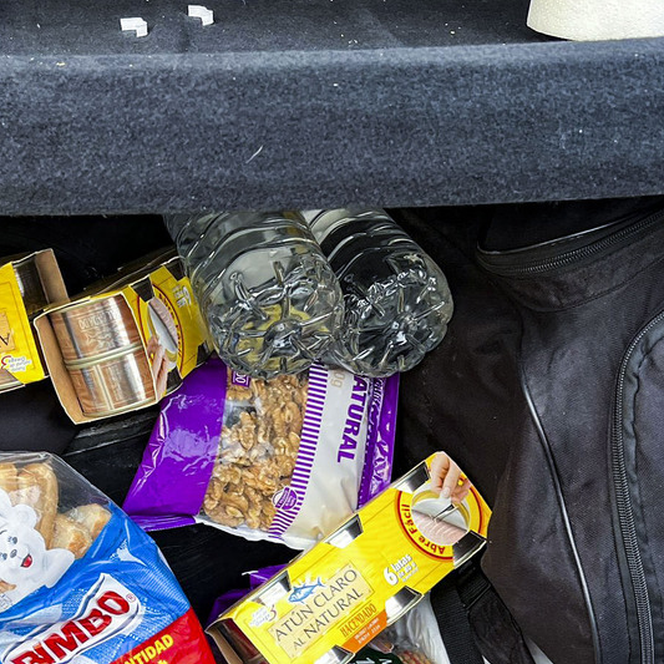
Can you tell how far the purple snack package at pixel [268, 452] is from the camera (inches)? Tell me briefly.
Roughly 37.1 in from the viewpoint.
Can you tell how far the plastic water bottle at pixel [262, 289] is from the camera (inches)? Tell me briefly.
Roughly 37.4 in from the viewpoint.
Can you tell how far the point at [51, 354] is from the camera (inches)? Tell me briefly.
Roughly 34.2 in from the viewpoint.
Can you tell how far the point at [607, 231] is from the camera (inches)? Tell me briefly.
Roughly 28.9 in from the viewpoint.
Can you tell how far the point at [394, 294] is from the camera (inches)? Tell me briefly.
Roughly 36.7 in from the viewpoint.
